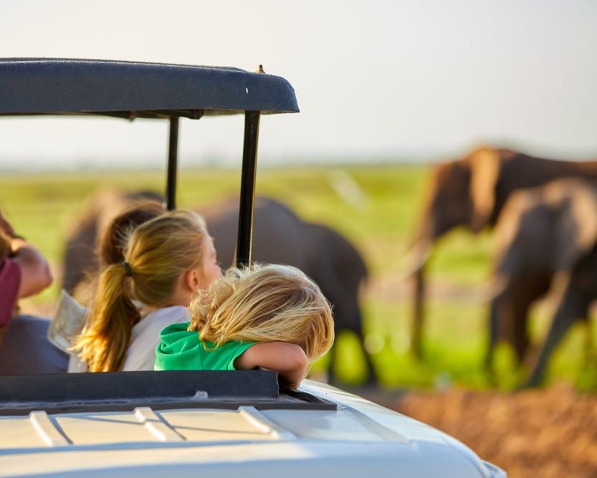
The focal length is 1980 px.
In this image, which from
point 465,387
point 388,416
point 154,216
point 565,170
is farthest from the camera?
point 565,170

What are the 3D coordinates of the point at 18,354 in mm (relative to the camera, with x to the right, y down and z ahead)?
(-670, 277, 4752)

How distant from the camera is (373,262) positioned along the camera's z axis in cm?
3852

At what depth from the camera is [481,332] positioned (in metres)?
26.3

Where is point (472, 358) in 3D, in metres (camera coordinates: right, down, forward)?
(1.84, 1.26, 20.89)

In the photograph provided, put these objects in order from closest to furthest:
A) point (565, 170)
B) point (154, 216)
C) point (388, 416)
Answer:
point (388, 416) → point (154, 216) → point (565, 170)

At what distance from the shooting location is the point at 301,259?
57.9 ft

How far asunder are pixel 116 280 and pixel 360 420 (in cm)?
149

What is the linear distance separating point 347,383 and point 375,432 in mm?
15542

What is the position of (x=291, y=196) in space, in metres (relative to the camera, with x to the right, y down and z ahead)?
(-0.15, -0.91, 42.79)

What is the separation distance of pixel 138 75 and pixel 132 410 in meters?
0.74

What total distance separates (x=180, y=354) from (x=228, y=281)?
0.52 feet

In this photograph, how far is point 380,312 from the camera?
30.8m

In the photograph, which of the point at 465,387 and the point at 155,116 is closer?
the point at 155,116

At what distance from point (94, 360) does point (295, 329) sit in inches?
38.2

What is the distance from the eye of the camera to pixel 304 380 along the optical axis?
155 inches

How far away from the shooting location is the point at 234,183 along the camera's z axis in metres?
41.1

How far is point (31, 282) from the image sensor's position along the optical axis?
4.85 m

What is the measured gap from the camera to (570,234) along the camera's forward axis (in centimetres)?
1693

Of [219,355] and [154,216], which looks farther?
[154,216]

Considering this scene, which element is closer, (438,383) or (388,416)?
(388,416)

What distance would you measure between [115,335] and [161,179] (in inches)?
1599

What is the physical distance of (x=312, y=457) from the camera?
2.57 metres
